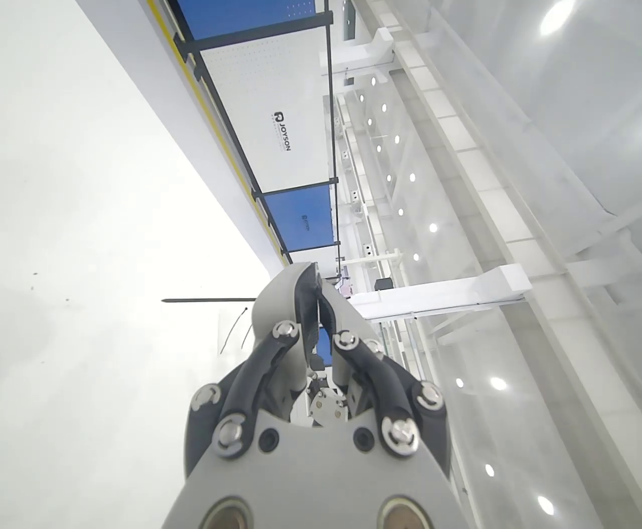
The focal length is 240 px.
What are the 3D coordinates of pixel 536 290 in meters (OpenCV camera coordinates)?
(2.410, 0.108, 2.471)

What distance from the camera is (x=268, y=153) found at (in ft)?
6.629

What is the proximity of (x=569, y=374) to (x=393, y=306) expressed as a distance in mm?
1849

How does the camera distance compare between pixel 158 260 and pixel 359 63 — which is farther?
pixel 359 63

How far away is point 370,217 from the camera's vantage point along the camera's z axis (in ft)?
19.302

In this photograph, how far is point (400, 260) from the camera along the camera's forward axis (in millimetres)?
5387

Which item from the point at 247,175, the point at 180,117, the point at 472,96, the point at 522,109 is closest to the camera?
the point at 180,117

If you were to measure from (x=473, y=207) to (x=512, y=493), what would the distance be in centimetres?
416.9

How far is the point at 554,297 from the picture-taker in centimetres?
241.2

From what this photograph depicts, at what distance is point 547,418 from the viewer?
255.1 cm

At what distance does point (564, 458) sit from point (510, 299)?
184.9cm

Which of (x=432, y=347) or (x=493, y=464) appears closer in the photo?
(x=493, y=464)

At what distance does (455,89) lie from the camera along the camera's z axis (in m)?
3.628

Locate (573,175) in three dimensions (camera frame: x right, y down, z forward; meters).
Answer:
(2.608, -1.084, 2.233)

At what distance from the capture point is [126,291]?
247mm

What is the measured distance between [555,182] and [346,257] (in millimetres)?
3565

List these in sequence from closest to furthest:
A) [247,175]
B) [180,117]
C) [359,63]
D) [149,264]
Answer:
1. [149,264]
2. [180,117]
3. [247,175]
4. [359,63]

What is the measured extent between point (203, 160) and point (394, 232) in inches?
193.17

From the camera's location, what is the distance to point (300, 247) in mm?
3176

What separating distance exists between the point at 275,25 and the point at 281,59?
6.95 inches

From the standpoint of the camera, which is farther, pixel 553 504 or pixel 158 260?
pixel 553 504

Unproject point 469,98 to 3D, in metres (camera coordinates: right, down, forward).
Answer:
(2.307, -2.792, 3.410)

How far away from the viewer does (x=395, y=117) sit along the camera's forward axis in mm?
4904
